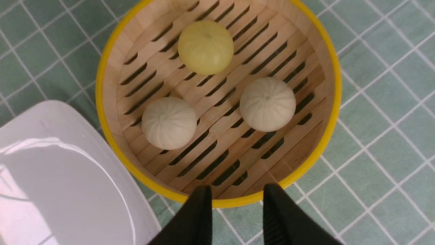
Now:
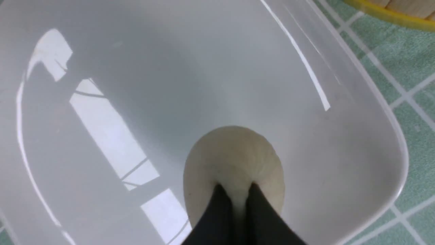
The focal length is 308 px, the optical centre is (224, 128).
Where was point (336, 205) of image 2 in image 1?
out of view
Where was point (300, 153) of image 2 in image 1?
out of view
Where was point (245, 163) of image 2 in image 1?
out of view
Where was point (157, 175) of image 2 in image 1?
out of view
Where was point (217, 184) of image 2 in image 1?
moved
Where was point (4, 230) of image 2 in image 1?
out of view
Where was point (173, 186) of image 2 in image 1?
out of view
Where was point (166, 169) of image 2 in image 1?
out of view
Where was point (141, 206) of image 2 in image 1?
out of view
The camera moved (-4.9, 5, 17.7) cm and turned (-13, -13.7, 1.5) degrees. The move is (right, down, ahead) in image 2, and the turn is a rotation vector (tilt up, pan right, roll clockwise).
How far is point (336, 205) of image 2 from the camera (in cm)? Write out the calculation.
In image 1: out of view, so can't triangulate
Depth by eye ≈ 16.8 cm
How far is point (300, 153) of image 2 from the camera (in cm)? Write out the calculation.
In image 1: out of view, so can't triangulate
Depth by eye ≈ 17.1 cm
